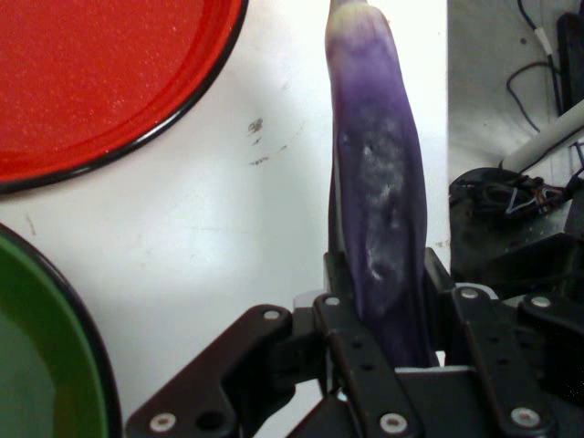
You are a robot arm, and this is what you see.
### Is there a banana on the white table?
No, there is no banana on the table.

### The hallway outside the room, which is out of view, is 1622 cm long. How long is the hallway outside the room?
The hallway is 1622 cm long.

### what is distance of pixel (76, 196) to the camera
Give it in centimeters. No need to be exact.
27

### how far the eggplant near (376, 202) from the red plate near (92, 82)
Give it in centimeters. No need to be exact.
17

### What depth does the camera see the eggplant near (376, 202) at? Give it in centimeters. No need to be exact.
17

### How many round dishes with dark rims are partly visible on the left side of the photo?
Two

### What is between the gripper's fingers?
A purple eggplant

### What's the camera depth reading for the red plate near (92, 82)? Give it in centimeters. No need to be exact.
27

